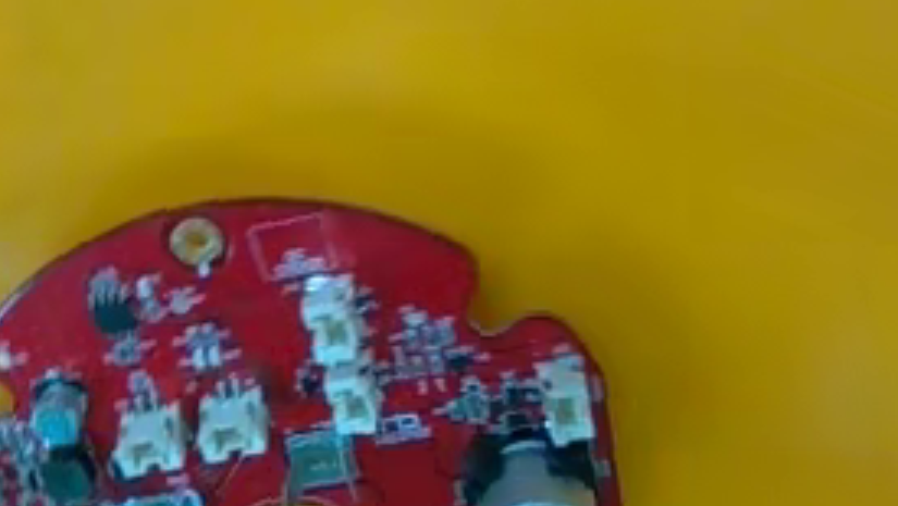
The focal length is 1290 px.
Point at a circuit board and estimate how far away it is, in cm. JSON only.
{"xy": [148, 396], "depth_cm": 16.7}
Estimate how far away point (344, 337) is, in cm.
15.7
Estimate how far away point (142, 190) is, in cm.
16.8
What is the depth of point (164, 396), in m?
0.167
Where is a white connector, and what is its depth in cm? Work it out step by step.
Location: (566, 403)
Edge pixels: (558, 357), (572, 440)
Span in pixels = sqrt((572 - 558)**2 + (440 - 357)**2) = 84 px
True span ~ 1.1 cm
Distance from the camera = focal length * true span / span in pixels = 1290 * 1.1 / 84 = 16.9 cm
